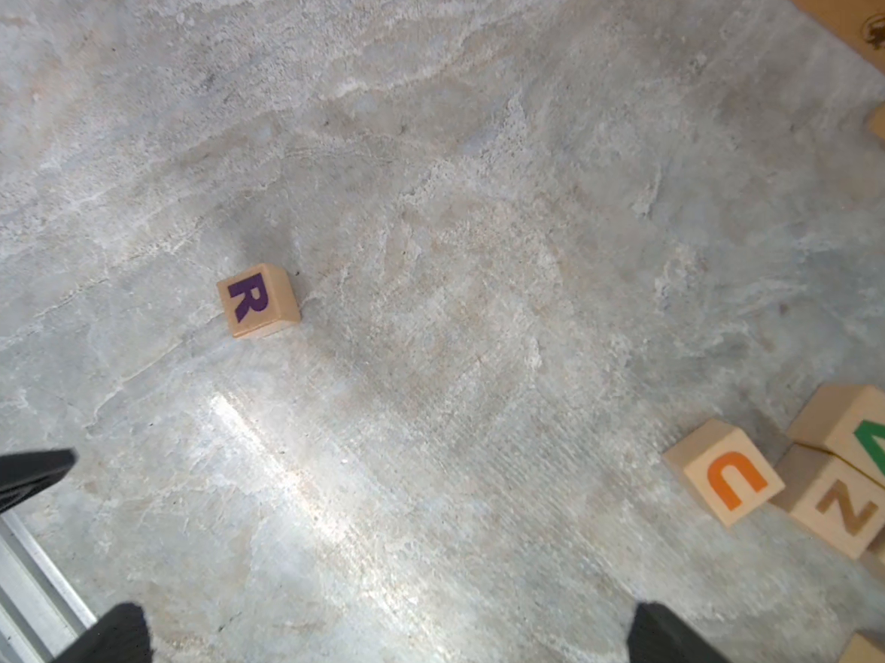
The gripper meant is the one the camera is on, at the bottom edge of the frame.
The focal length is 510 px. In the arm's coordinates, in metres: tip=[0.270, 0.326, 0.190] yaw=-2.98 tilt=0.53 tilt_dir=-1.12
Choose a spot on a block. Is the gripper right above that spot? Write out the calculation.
Block: at (713, 459)
Going straight down, the gripper lands at: (456, 461)
Error right in the image ≈ 0.112 m
Error up in the image ≈ 0.010 m
Image right, in the arm's axes = (cos(yaw), sin(yaw)) = (cos(-2.98), sin(-2.98)) = (-0.987, -0.161)
Image up, in the arm's axes = (-sin(yaw), cos(yaw)) = (0.161, -0.987)
Move = error right × image right + error up × image up = 0.112 × (-0.987, -0.161) + 0.010 × (0.161, -0.987) = (-0.109, -0.028) m
New position = tip + move = (0.270, 0.326) + (-0.109, -0.028) = (0.161, 0.298) m
Length of the move = √((-0.109)² + (-0.028)²) = 0.113 m
Lined up (within 0.02 m)? 0.113 ≥ 0.02, so no
